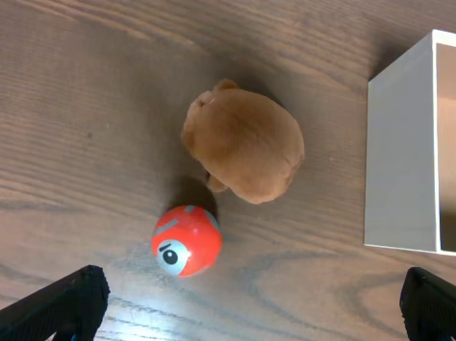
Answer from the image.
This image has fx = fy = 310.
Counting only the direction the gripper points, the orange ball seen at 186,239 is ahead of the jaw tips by 12.2 cm.
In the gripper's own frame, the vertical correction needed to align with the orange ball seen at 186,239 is 7.9 cm down.
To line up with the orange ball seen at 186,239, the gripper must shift left.
